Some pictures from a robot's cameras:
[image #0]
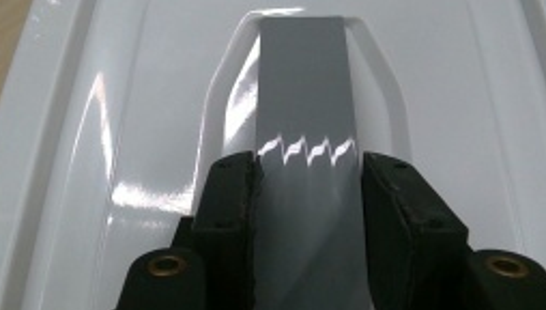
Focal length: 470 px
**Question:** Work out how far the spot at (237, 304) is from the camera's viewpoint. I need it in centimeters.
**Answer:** 7.6 centimetres.

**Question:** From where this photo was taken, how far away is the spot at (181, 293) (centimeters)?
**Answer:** 6.3 centimetres.

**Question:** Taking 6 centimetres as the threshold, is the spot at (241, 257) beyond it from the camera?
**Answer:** Yes.

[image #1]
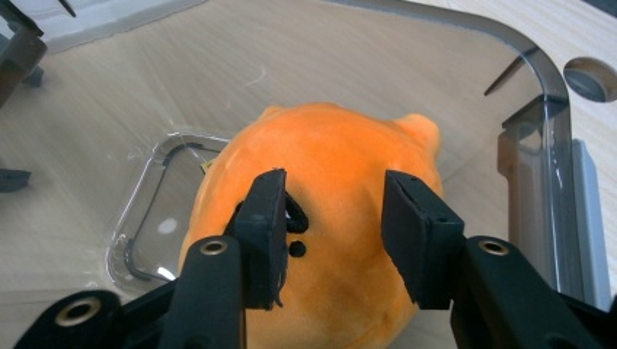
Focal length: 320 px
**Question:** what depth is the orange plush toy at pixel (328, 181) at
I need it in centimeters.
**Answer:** 10.3 centimetres.

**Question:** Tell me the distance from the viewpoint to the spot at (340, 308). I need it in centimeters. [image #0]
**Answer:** 8.8 centimetres.

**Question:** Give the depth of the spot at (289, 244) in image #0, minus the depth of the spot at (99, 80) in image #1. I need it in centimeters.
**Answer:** -18.0 centimetres.

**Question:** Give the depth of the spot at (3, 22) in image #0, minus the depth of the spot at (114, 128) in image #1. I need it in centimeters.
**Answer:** 6.3 centimetres.

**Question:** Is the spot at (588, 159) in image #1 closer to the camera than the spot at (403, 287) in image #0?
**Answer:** No.

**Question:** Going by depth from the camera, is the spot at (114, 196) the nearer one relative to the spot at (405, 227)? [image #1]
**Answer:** No.

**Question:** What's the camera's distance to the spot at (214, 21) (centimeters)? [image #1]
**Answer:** 29.9 centimetres.

